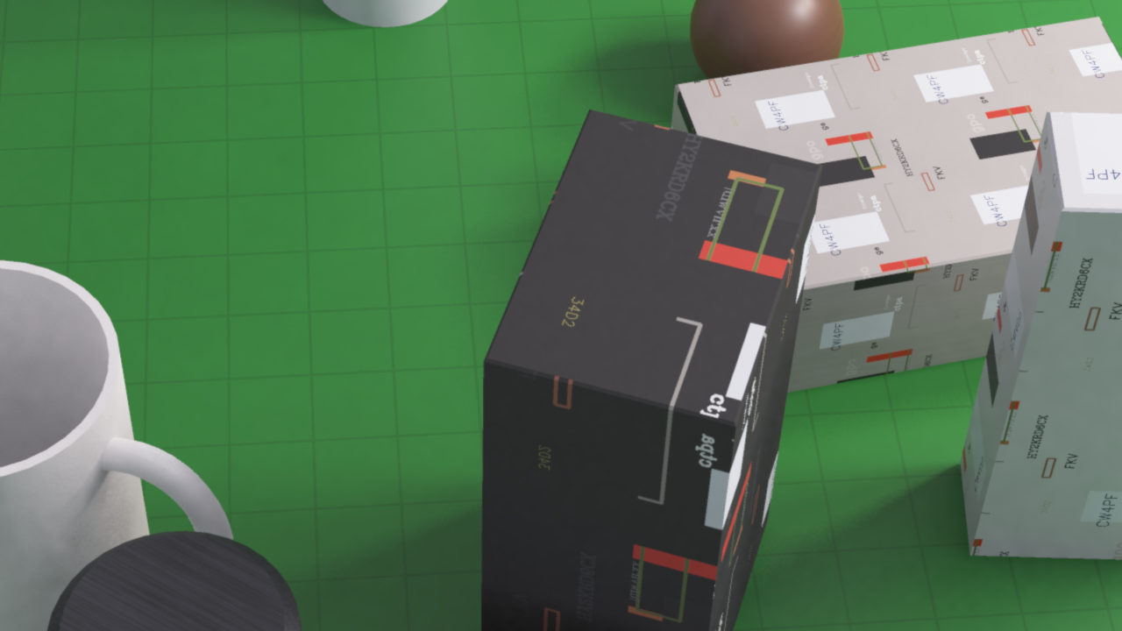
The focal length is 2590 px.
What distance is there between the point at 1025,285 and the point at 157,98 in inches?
14.06

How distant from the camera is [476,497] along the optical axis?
84.8cm

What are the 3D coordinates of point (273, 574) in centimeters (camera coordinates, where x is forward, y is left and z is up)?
(68.3, 7.6, -6.8)

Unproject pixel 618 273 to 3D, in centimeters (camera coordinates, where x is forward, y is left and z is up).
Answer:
(68.5, -1.5, 1.1)

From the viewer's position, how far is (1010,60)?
90.6 centimetres

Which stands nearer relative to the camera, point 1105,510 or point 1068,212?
point 1068,212

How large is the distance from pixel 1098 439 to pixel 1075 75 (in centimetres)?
16.7

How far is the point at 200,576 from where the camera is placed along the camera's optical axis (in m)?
0.680

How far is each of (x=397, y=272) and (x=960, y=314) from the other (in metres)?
0.196

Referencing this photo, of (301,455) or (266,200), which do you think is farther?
(266,200)

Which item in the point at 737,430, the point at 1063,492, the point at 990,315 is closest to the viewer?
the point at 737,430

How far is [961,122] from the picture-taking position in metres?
0.886

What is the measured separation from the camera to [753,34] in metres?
0.925

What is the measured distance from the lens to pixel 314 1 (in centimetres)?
99.6

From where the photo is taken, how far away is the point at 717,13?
0.932 m

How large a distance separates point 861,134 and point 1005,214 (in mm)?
58

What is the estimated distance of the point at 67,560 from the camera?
75.9 cm
